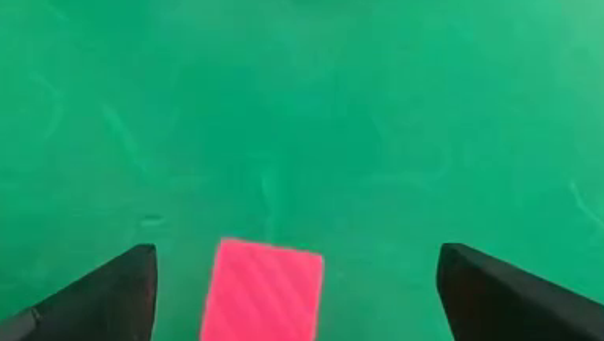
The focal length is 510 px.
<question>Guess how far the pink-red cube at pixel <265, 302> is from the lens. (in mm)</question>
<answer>around 125 millimeters</answer>
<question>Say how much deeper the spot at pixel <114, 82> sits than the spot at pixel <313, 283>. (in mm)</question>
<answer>around 49 millimeters</answer>
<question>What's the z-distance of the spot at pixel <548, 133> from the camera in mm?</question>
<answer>around 189 millimeters</answer>
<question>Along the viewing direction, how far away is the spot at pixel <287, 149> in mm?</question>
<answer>around 175 millimeters</answer>
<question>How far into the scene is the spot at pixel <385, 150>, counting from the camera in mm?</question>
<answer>around 179 millimeters</answer>
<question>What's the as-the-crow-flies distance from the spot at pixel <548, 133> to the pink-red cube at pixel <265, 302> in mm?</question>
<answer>around 123 millimeters</answer>
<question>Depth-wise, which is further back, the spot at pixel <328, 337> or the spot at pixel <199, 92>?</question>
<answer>the spot at pixel <199, 92></answer>
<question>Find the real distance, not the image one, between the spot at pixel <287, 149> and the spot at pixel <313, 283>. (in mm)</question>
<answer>around 59 millimeters</answer>
